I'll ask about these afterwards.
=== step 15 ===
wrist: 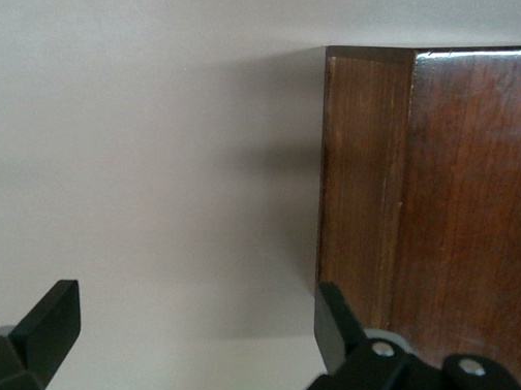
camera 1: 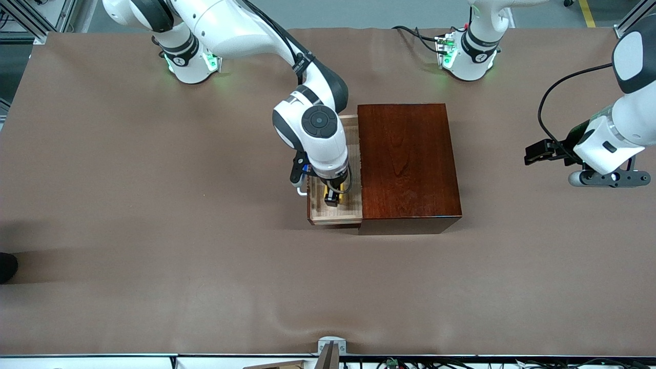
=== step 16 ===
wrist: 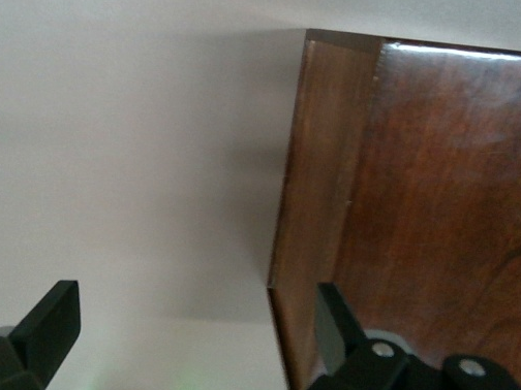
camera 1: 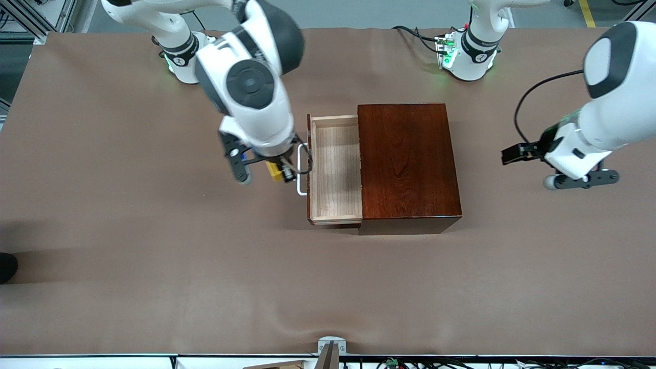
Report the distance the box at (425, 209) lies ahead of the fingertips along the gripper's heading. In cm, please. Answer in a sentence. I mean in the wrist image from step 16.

The axial distance from the jaws to the box at (425, 209) is 12.3 centimetres.

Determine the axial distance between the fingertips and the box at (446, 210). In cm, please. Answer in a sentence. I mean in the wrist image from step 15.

The approach depth from the fingertips to the box at (446, 210) is about 14.0 centimetres.

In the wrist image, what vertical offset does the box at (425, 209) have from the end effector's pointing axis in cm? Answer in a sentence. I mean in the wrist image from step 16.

Viewed through the wrist-mounted camera, the box at (425, 209) is displaced vertically from the gripper's boresight by 1.0 centimetres up.

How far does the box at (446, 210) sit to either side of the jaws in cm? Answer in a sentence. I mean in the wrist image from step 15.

The lateral offset of the box at (446, 210) from the gripper fingertips is 18.0 centimetres to the right.

